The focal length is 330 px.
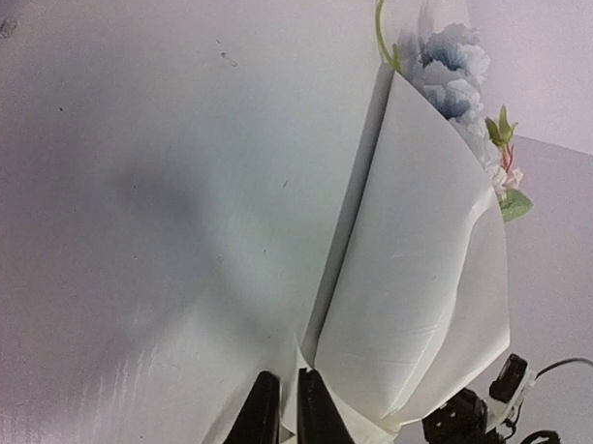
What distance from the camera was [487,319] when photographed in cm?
14.1

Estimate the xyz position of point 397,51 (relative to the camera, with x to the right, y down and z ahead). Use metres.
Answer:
(0.065, -0.109, 0.185)

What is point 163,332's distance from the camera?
0.322 ft

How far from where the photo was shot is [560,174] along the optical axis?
0.609m

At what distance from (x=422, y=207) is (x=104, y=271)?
0.131 m

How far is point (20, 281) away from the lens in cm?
5.7

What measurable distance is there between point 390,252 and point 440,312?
38mm

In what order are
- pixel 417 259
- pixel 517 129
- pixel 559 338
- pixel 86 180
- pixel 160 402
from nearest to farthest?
pixel 86 180 < pixel 160 402 < pixel 417 259 < pixel 559 338 < pixel 517 129

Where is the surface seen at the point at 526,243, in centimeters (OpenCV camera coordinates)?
(52.4, 5.1, 62.6)

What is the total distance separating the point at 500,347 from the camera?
0.143 metres

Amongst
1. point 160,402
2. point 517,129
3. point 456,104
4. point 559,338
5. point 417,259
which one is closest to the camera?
point 160,402

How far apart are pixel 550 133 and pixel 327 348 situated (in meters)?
0.758

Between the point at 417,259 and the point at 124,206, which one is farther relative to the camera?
the point at 417,259

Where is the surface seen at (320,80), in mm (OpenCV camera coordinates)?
(10, -59, 130)

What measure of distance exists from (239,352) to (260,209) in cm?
6.5

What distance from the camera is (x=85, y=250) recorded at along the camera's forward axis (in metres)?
0.071

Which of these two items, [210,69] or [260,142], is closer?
[210,69]

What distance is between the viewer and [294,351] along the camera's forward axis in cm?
17.6

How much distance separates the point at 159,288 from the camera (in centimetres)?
9.3

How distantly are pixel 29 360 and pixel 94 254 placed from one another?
1.38 inches

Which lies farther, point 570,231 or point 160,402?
point 570,231

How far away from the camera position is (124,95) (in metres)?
0.068

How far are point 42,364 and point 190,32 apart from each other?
0.099 m
